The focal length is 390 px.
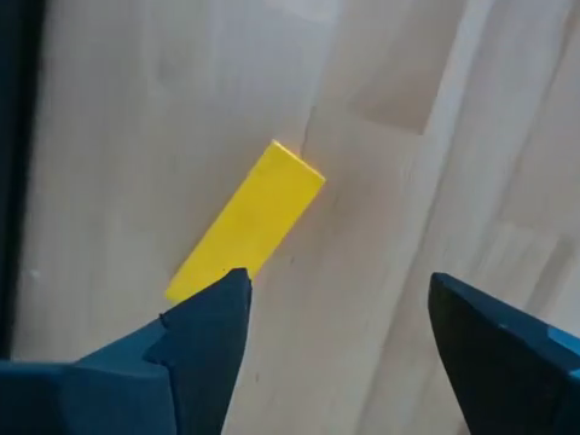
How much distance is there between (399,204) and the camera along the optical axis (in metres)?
0.169

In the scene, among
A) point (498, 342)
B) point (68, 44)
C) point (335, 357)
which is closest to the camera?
point (498, 342)

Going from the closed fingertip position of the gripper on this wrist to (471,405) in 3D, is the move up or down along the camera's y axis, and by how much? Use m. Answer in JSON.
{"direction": "down", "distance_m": 0.020}

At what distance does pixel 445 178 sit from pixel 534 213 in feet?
0.151

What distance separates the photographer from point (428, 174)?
0.547 ft

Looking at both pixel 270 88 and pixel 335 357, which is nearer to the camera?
pixel 270 88

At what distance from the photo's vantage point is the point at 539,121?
163 millimetres

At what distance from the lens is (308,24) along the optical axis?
15.3 centimetres

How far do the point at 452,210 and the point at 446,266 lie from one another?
0.026 metres

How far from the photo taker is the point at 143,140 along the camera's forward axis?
161 millimetres

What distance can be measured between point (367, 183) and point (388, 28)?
0.204 ft

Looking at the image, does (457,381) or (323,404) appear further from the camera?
(323,404)

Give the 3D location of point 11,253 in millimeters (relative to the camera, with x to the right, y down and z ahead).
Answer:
(-116, 15, 167)

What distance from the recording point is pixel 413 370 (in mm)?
186

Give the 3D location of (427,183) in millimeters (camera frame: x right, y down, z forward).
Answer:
(60, -15, 167)

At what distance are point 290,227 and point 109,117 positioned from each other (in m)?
0.085

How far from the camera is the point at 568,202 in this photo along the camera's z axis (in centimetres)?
17.1

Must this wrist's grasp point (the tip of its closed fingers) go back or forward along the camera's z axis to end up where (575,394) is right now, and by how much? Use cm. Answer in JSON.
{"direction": "back", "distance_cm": 5.5}

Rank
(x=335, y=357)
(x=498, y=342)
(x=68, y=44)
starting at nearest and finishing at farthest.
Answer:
(x=498, y=342)
(x=68, y=44)
(x=335, y=357)

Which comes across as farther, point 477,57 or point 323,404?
point 323,404

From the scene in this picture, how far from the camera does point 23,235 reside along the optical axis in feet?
0.548

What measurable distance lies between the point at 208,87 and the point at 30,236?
98 millimetres

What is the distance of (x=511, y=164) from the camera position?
0.547 ft

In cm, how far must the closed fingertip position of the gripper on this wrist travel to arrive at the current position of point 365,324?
8.0

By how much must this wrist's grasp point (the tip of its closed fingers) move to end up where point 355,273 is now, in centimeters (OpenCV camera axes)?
(1.5, 0.5, 6.6)

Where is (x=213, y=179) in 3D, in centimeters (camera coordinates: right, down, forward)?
(-3.2, -1.6, 16.5)

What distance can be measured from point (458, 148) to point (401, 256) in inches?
2.09
